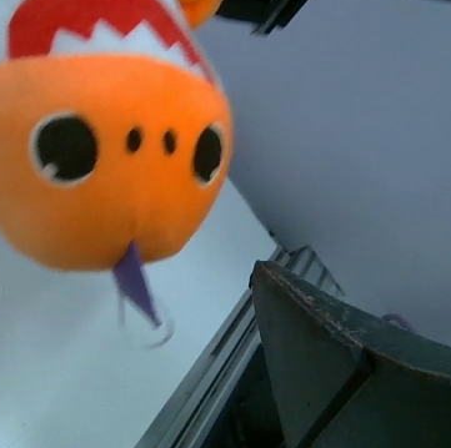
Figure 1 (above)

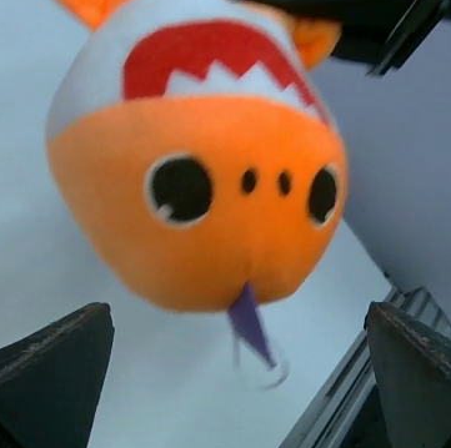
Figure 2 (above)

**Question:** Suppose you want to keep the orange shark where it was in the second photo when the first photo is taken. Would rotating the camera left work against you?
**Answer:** no

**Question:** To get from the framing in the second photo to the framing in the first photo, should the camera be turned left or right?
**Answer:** right

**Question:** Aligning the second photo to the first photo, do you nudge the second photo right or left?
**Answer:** left

